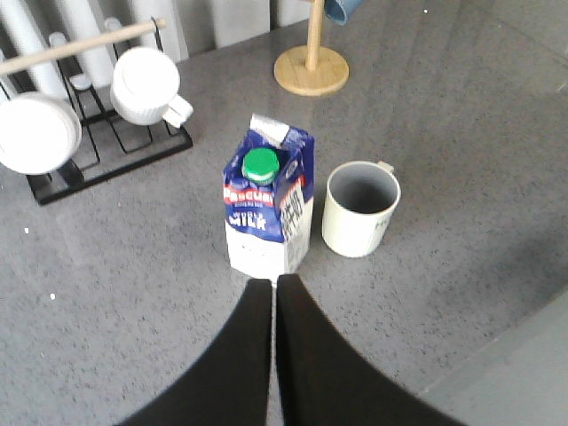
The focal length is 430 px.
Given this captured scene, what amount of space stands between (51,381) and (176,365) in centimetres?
12.7

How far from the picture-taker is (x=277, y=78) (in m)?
0.767

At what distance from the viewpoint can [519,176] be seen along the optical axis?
629mm

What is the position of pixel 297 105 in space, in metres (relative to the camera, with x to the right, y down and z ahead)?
(0.022, -0.149, 0.734)

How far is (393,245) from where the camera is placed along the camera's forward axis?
0.562 meters

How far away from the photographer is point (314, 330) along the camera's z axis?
8.4 cm

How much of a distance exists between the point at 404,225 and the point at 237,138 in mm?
285

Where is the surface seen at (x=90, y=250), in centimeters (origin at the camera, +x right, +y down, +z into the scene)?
(-24.4, 7.2, 55.2)

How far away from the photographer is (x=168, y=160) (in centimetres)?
64.9

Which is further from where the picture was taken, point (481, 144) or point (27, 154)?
point (481, 144)

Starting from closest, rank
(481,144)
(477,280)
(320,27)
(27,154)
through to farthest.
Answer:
1. (27,154)
2. (477,280)
3. (481,144)
4. (320,27)

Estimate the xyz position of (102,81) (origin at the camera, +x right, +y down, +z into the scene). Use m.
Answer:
(-0.310, -0.191, 0.747)

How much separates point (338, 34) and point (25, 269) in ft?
2.207

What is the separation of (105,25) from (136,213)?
0.286 m

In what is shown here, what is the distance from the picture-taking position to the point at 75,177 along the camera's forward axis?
549mm

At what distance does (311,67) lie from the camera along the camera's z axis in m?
0.785

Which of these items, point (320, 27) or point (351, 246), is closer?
point (351, 246)

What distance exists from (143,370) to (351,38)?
686 mm

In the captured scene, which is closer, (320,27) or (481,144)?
(481,144)

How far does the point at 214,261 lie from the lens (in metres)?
0.547

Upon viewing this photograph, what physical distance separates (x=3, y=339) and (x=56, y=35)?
37.0 centimetres

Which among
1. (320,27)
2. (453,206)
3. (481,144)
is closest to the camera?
(453,206)

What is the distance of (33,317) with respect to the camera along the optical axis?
496 mm
